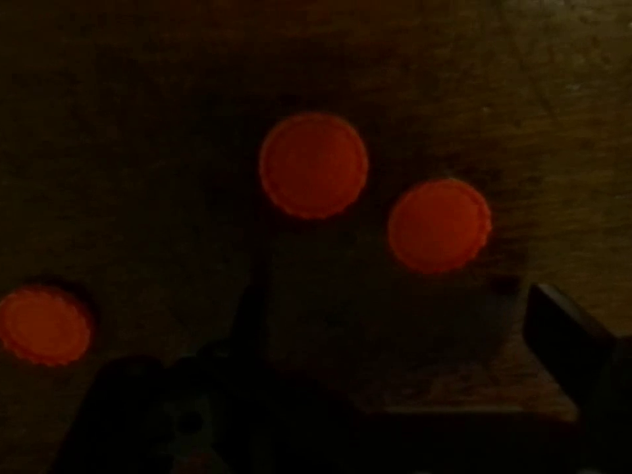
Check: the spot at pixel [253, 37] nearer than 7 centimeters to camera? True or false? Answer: False
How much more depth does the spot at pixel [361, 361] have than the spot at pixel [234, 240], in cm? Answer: 2.6 centimeters
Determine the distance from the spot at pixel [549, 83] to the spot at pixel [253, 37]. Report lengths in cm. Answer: 8.1 centimeters
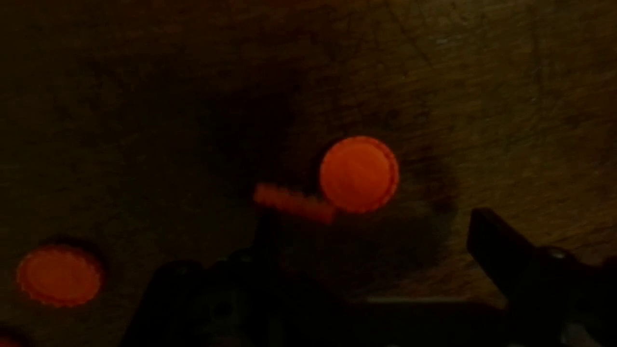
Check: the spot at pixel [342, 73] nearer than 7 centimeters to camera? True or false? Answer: False
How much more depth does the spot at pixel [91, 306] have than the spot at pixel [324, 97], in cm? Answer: 3.6 centimeters
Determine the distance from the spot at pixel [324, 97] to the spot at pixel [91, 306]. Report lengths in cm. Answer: 14.7 centimeters
